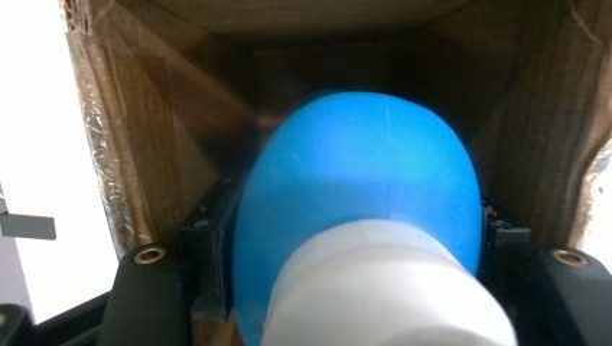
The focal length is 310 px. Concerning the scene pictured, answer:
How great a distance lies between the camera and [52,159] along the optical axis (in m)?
0.252

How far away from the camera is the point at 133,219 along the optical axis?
0.204ft

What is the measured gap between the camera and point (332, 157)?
0.068 m

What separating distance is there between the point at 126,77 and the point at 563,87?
9.4cm

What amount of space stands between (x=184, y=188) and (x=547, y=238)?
3.38 inches

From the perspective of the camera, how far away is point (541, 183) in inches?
2.93

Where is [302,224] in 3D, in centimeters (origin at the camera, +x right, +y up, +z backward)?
(-0.1, -1.1, -6.9)

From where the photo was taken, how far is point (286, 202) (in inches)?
2.76

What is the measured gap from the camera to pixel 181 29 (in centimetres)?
8.3

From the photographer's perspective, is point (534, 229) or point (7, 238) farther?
point (7, 238)

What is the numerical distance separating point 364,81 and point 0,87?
0.274m

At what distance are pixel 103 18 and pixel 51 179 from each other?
266 millimetres

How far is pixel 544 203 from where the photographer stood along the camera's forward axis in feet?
0.213

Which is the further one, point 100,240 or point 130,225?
point 100,240

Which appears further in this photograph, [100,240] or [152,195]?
[100,240]

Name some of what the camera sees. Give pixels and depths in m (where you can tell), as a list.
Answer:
- white cap [387, 287]
- blue bottle [361, 179]: 0.068 m

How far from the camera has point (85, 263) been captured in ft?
0.914

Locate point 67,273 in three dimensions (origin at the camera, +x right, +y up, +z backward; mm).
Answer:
(-217, -91, -282)
